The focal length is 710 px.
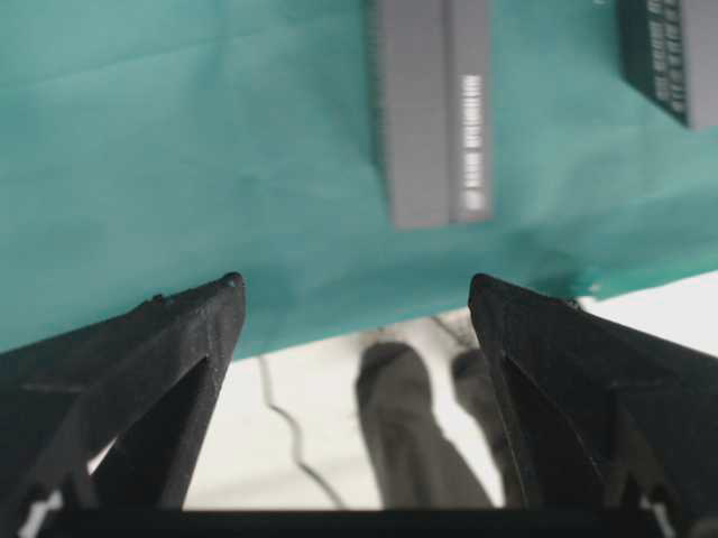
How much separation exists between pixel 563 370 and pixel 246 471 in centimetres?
144.9

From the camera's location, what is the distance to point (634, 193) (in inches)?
20.05

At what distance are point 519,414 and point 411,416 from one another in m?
1.13

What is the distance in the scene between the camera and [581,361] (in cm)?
10.5

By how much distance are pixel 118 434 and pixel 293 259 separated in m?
0.40

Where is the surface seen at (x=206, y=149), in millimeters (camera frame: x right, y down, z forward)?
(-90, -73, 457)

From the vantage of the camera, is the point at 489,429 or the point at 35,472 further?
the point at 489,429

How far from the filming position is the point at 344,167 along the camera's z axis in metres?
0.47

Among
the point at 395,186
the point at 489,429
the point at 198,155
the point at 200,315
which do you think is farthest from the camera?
the point at 489,429

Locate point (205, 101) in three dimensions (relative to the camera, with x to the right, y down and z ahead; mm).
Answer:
(-88, -100, 442)

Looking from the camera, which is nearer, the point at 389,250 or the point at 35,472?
the point at 35,472

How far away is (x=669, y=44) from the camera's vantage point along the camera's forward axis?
1.268 ft

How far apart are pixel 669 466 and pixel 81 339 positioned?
0.287ft

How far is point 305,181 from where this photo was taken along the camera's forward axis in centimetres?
47.5

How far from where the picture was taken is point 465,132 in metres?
0.37

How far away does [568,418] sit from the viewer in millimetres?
108

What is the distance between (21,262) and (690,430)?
0.47 metres

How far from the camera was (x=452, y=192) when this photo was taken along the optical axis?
1.261 ft

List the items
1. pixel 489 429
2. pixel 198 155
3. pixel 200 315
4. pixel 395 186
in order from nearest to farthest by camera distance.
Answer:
1. pixel 200 315
2. pixel 395 186
3. pixel 198 155
4. pixel 489 429

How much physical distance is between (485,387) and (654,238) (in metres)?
0.83

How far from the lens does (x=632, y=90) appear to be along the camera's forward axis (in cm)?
47.1

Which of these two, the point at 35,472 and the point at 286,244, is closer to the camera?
the point at 35,472

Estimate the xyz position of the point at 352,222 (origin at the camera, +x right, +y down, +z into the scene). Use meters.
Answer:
(0.003, -0.028, 0.494)
